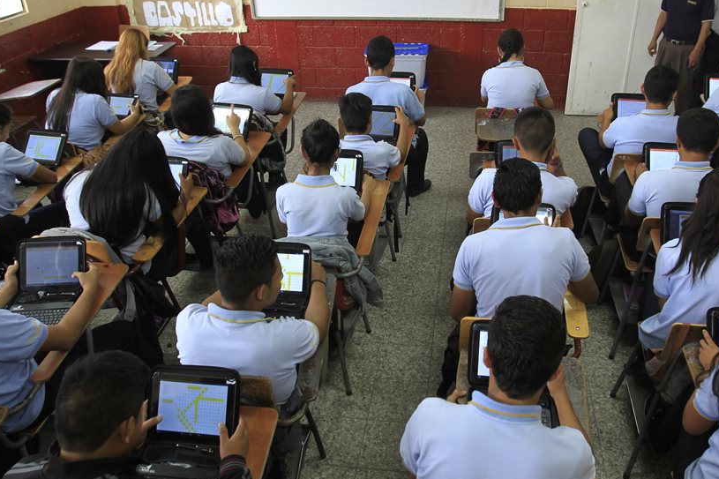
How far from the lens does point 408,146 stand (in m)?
3.68

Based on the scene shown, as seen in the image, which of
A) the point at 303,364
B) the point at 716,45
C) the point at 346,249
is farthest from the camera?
the point at 716,45

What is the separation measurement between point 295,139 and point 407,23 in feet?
5.79

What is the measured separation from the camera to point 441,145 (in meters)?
5.35

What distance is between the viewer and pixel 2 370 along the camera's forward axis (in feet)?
6.89

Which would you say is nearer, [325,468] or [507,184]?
[507,184]

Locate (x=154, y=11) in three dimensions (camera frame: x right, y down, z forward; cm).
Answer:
(-215, -242, 626)

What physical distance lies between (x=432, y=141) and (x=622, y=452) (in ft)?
11.4

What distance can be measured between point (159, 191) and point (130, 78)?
6.94ft

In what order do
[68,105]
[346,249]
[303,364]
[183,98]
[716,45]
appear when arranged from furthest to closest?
[716,45]
[68,105]
[183,98]
[346,249]
[303,364]

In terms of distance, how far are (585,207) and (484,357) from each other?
2364 millimetres

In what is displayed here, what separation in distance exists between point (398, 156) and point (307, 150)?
0.89m

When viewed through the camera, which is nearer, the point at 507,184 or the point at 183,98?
the point at 507,184

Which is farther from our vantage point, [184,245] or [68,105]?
[68,105]

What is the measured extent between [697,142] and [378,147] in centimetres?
162

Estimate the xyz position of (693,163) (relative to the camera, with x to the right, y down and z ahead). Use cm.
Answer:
(161, -36, 268)

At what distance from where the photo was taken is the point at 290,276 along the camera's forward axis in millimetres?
2301

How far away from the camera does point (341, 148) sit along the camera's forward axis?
3.26 metres

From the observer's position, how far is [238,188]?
157 inches

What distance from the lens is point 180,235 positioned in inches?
127

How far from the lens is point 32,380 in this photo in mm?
2187

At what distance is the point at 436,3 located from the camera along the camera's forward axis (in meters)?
5.65

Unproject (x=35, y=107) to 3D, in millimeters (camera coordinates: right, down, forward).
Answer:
(-3019, -1254, 5731)
